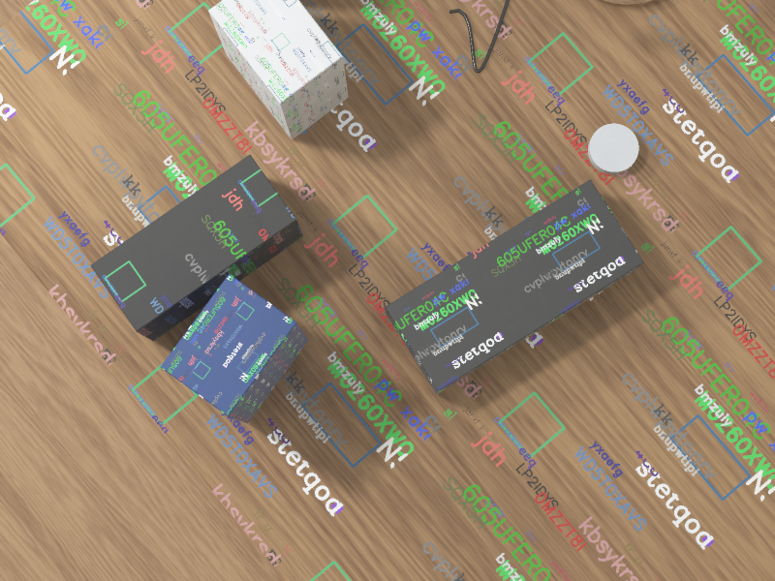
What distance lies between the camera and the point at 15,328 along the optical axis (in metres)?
2.141

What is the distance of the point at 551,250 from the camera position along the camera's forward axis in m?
1.459

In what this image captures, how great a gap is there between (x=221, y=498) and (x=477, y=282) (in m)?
0.285

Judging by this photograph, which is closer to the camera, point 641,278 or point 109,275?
point 109,275

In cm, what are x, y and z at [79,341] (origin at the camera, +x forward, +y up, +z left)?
(213.9, -6.2, 37.5)

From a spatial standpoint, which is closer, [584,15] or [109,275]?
[109,275]

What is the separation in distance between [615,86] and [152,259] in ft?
1.417

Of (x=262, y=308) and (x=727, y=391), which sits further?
(x=727, y=391)

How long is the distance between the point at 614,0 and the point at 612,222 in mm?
204

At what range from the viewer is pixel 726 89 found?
1526 millimetres

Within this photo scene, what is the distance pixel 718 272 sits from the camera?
1509 mm

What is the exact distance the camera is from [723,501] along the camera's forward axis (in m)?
1.489

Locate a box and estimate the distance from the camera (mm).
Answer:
[513,287], 1456 mm

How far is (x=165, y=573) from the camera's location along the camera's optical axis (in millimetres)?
2109

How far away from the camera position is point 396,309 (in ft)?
4.772

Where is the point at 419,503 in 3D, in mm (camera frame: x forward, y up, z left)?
(1490, -181, -28)

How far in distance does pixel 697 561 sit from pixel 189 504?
0.808 meters

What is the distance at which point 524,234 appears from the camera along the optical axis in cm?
146.0
